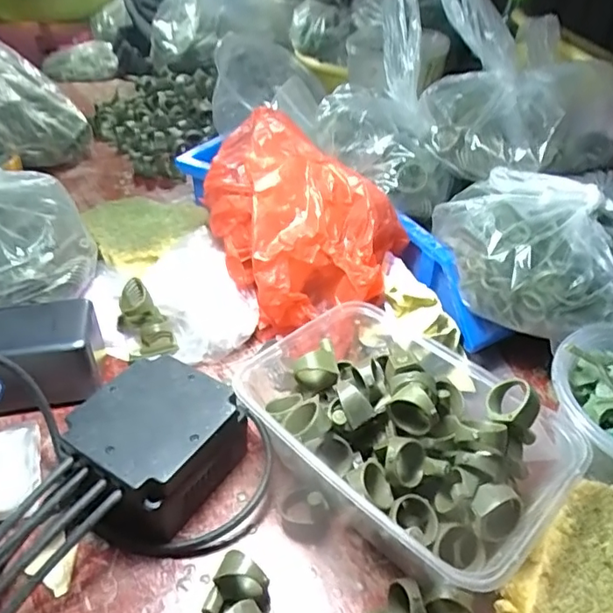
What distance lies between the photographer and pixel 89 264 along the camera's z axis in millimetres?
395

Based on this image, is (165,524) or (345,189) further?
(345,189)

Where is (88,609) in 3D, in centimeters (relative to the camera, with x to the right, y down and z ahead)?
(-10.6, 14.8, 26.5)

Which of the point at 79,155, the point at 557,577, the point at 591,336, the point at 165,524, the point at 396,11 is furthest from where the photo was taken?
the point at 79,155

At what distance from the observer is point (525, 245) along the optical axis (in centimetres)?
33.3

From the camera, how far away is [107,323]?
403 millimetres

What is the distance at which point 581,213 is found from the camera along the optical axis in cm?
34.6

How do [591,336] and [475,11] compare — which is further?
[475,11]

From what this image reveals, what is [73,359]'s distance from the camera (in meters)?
0.35

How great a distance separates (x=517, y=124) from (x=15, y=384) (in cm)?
38.2

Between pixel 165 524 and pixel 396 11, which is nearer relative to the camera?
pixel 165 524

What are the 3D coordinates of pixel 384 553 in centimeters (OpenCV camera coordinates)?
(4.1, 13.1, 28.9)

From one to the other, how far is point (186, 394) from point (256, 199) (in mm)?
133

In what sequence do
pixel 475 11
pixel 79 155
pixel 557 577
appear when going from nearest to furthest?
pixel 557 577
pixel 475 11
pixel 79 155

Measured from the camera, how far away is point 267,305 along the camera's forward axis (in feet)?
1.23

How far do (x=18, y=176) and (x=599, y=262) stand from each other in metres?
0.38

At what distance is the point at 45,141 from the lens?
0.58 meters

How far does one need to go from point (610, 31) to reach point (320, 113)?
1.03 meters

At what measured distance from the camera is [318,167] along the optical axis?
0.37 metres

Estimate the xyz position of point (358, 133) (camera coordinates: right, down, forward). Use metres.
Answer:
(0.039, -0.129, 0.407)

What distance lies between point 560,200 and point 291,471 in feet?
0.79

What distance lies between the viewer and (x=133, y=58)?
825 millimetres

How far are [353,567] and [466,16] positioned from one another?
0.36 m
